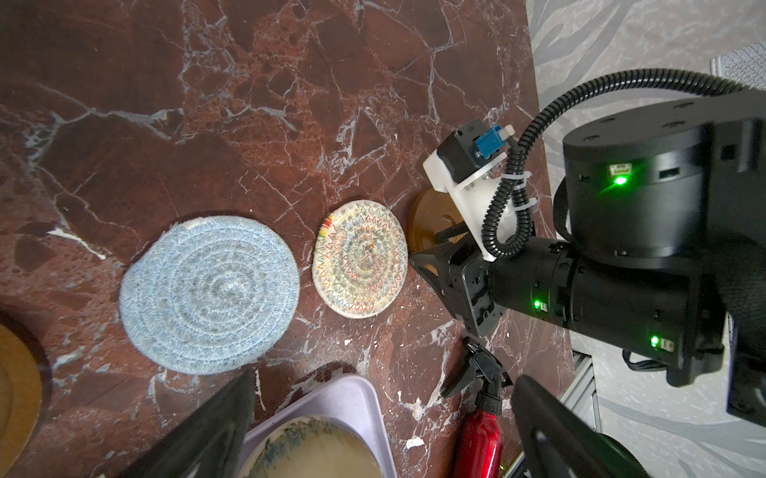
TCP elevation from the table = 15.2 cm
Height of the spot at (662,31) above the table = 14.4 cm
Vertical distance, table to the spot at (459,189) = 9.9 cm
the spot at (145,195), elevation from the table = 0.0 cm
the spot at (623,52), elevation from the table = 10.0 cm
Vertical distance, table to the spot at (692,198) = 21.2 cm
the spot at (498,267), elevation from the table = 11.0 cm
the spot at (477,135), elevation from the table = 11.3 cm
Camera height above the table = 23.1 cm
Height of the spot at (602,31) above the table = 7.7 cm
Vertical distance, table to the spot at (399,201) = 0.0 cm
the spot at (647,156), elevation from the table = 20.3 cm
